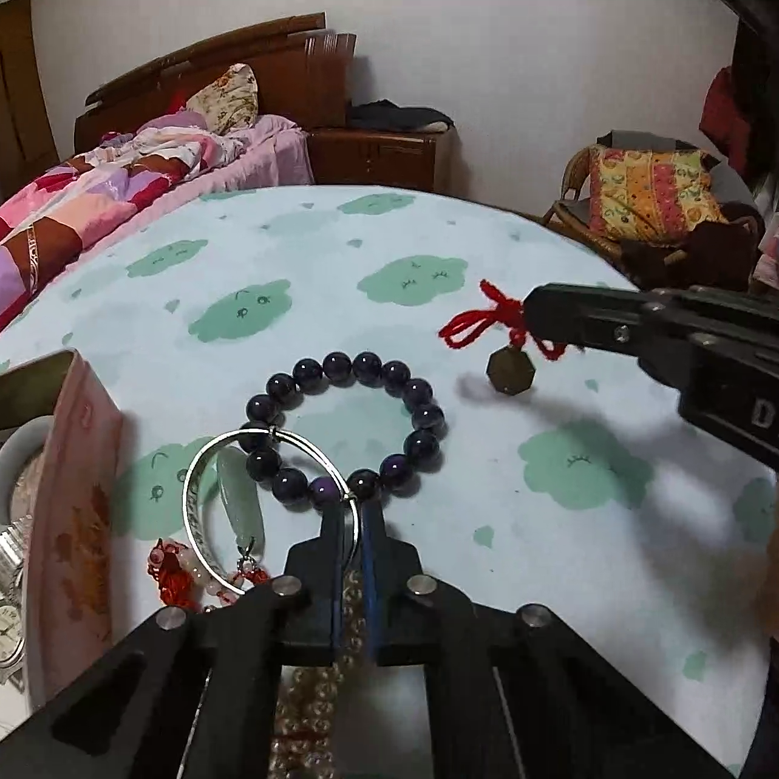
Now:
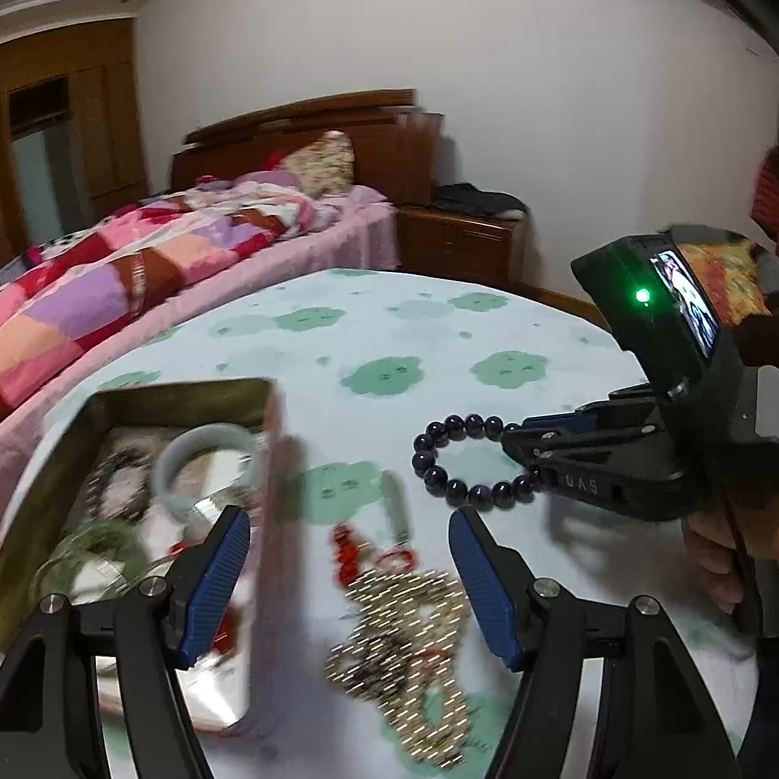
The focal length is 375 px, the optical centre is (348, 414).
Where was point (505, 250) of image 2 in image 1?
[428, 163]
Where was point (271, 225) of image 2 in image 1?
[171, 168]
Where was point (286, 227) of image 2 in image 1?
[189, 168]
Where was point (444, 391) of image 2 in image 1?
[320, 319]
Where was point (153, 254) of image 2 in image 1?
[47, 223]
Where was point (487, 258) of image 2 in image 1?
[409, 173]
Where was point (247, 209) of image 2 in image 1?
[146, 156]
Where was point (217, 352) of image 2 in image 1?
[65, 321]
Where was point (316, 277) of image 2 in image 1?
[184, 208]
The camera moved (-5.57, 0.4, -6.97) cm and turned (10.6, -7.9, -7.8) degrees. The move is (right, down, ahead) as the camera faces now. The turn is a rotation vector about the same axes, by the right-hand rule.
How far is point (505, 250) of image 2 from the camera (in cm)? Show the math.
Match in image 1: (428, 163)
Lens distortion: too large to triangulate
Estimated depth ≈ 129.6 cm
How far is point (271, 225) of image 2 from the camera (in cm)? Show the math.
Match in image 1: (171, 168)
Lens distortion: too large to triangulate
Estimated depth ≈ 112.7 cm
